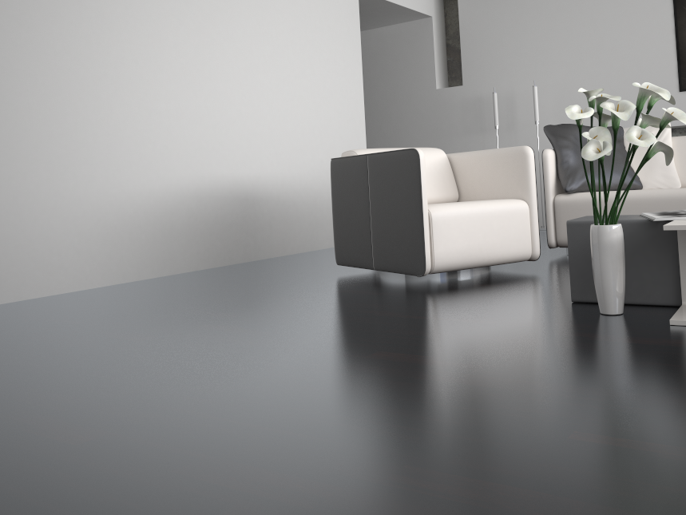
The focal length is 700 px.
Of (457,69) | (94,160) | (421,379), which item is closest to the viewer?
(421,379)

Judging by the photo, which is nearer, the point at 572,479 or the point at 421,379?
the point at 572,479

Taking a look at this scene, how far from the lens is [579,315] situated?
2474 millimetres

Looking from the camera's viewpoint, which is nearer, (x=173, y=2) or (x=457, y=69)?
(x=173, y=2)

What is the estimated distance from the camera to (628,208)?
157 inches

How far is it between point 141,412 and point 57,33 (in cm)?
284

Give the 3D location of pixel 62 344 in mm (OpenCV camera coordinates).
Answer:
(-966, 294, 2522)

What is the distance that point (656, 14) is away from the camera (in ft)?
19.5

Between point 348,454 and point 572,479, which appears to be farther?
point 348,454

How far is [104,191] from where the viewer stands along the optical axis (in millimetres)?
4064

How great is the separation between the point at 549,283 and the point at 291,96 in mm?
2863

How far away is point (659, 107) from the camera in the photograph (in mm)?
6039

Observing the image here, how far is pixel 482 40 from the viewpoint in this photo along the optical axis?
6920 millimetres

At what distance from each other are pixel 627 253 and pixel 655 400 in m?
1.16

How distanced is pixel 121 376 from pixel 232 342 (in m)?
0.44

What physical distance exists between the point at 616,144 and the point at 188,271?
9.35 feet

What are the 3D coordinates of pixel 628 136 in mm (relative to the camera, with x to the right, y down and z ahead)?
(893, -374, 2146)

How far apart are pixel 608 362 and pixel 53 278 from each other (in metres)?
2.99

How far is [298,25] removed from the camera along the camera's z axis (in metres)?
5.42

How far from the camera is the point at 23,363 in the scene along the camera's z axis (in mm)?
2263

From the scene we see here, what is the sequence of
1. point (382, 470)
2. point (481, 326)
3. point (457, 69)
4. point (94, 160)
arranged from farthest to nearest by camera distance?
point (457, 69) → point (94, 160) → point (481, 326) → point (382, 470)

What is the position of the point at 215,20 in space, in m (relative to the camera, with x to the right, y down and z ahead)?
(-0.88, -1.63, 4.70)

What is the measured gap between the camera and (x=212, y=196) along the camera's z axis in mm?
4742
